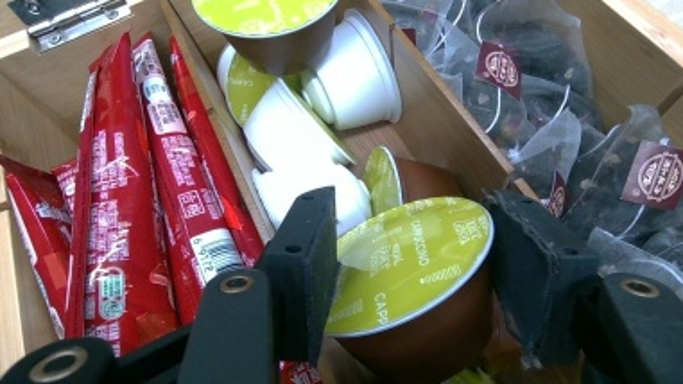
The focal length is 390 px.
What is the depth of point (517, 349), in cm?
11.3
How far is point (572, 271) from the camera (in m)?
0.067
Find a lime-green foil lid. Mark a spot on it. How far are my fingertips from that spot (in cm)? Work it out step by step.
Where the fingertips would meet: pixel (413, 227), depth ~ 11.4 cm
Lime-green foil lid: pixel (251, 11), depth ~ 12.6 cm
Forward = object depth - fingertip depth = 12.6 - 11.4 = 1.2 cm
Right of the fingertips ~ -5.1 cm
Down from the fingertips ~ -6.9 cm
Total distance = sqrt(forward**2 + right**2 + down**2) = sqrt(1.2**2 + (-5.1)**2 + (-6.9)**2) = 8.7 cm
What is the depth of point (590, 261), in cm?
6.7
